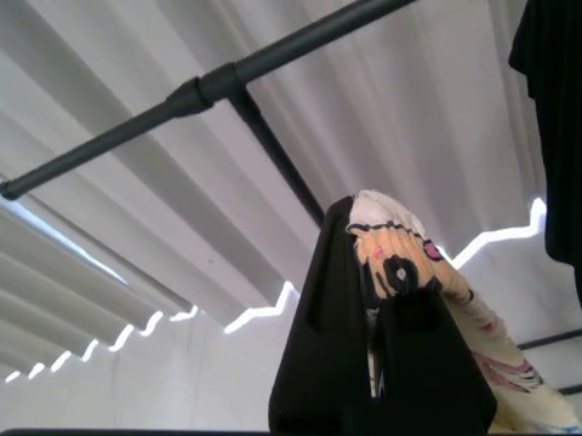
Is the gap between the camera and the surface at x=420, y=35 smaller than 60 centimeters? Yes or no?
No.
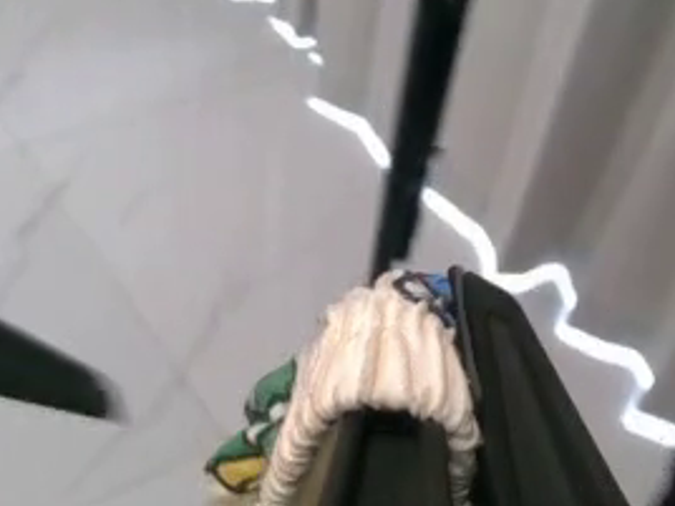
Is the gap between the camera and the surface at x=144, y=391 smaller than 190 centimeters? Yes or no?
Yes.
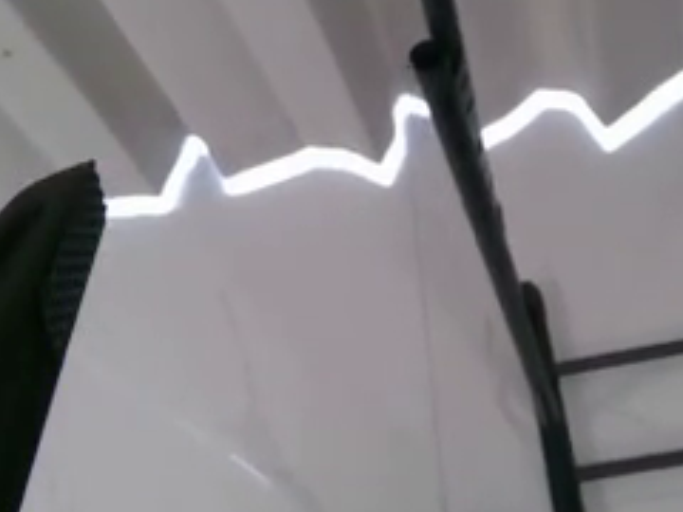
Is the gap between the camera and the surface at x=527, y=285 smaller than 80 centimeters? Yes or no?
No.
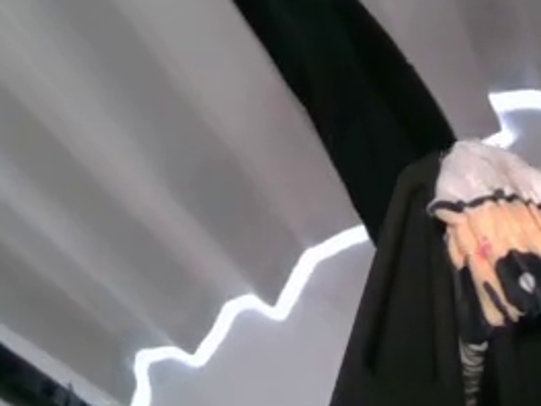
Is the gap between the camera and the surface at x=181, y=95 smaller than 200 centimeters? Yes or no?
Yes.
